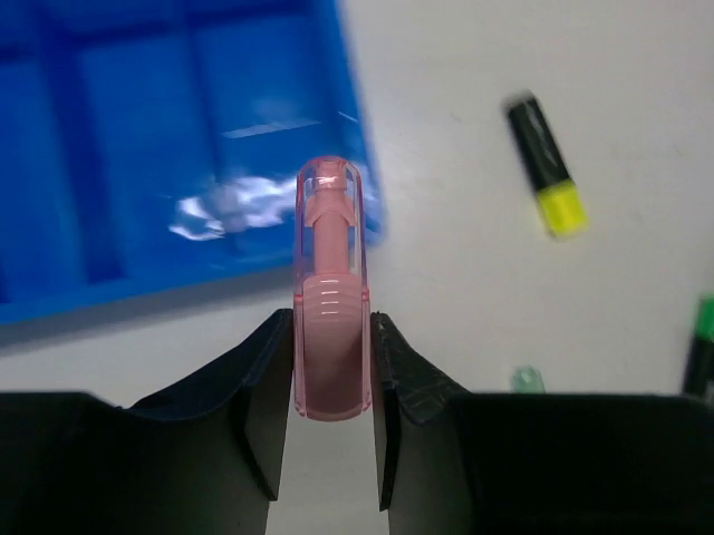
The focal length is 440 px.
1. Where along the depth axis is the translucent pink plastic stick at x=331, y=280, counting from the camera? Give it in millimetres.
about 137 millimetres
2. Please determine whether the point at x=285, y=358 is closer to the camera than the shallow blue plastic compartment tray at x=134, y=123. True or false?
true
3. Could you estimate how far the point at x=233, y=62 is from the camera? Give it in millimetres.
about 312 millimetres
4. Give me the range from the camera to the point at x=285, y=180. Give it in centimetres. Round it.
about 31 centimetres
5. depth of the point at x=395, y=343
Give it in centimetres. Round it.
about 11 centimetres
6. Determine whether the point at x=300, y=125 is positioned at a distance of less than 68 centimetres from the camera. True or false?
true
